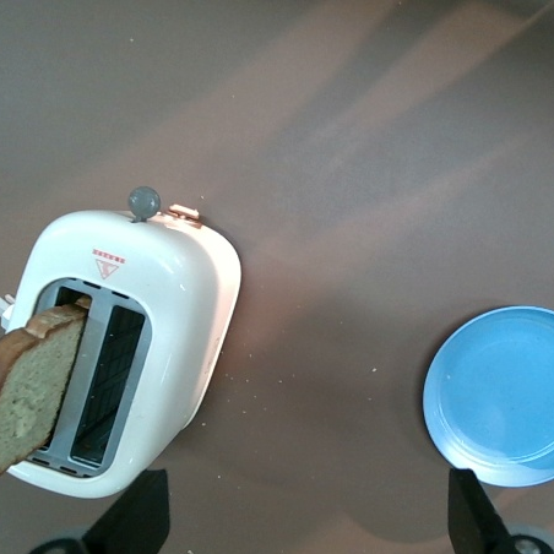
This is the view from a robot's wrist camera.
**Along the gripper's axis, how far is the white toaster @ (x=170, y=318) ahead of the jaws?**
Around 0.188m to go.

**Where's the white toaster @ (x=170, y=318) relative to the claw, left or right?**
For the white toaster @ (x=170, y=318), it's left.

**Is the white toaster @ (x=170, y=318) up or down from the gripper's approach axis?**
It's up in the gripper's frame.

